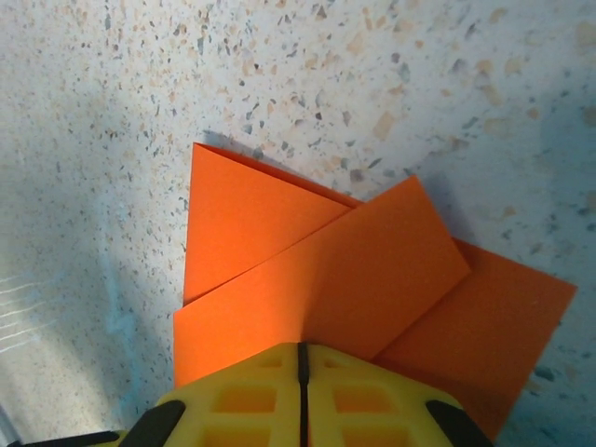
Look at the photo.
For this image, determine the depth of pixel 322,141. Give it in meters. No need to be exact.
0.08 m

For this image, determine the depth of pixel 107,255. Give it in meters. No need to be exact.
0.16 m

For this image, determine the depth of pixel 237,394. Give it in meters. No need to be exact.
0.07 m

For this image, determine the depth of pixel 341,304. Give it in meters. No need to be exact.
0.08 m

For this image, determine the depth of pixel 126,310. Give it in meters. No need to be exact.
0.16 m

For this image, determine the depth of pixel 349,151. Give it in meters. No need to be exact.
0.08 m

